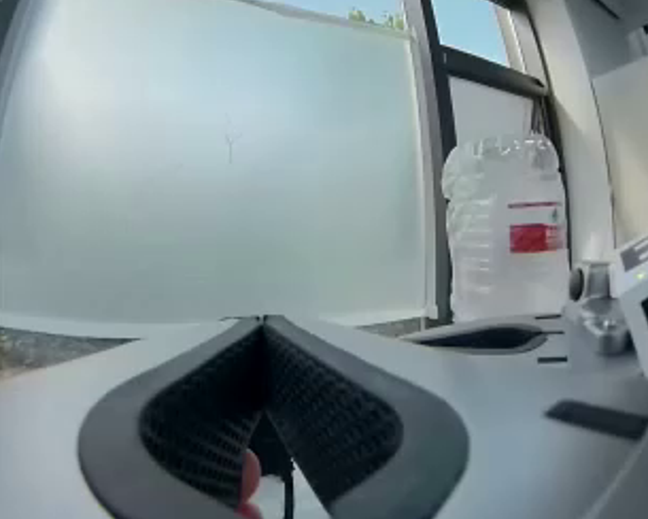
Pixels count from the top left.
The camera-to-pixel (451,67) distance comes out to 49 in.
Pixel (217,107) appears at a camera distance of 37 in.
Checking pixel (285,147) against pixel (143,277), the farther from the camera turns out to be pixel (285,147).
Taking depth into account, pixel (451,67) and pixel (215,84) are 41 in apart.
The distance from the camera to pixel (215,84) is 36 in.
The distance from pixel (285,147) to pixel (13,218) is 37 in.
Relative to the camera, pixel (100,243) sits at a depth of 33 in.
